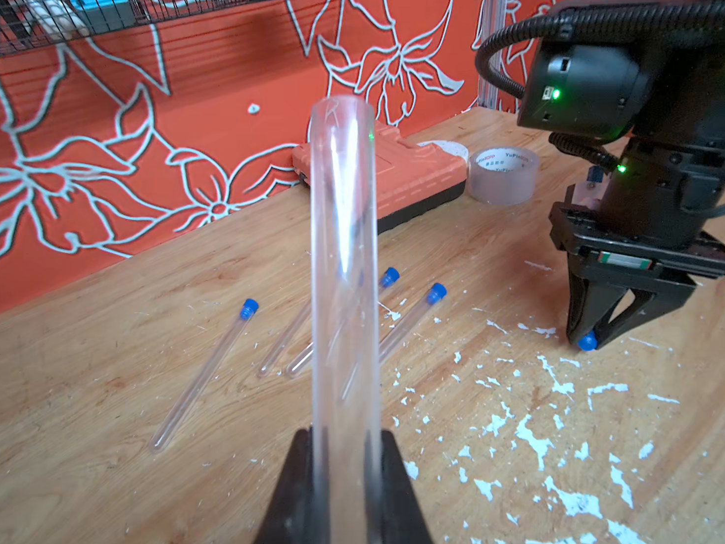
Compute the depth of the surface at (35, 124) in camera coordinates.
I'd estimate 16.0 in.
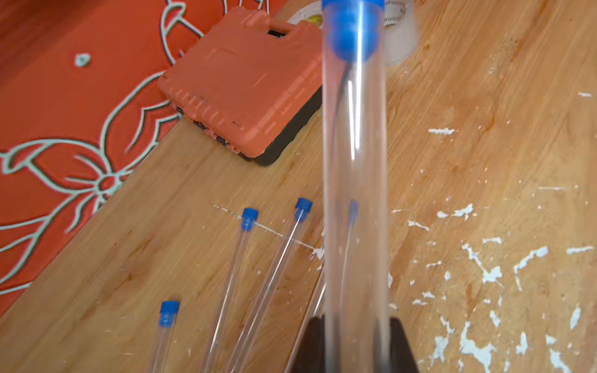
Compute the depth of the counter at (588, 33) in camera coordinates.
I'd estimate 10.7 in.
